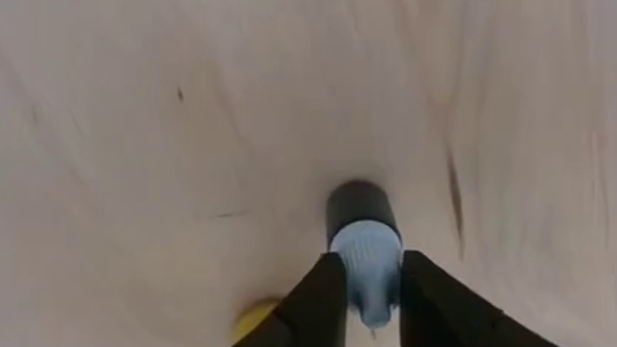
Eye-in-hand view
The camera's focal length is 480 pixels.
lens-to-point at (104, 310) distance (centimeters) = 15
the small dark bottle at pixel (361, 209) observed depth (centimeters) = 12
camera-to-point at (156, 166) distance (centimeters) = 13
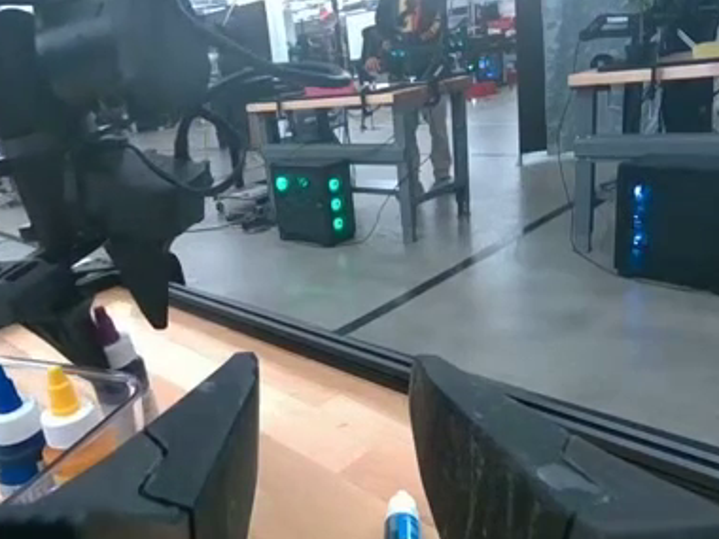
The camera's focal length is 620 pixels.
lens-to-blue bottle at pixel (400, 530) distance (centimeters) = 31
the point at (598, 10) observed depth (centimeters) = 438
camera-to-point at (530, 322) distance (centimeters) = 244
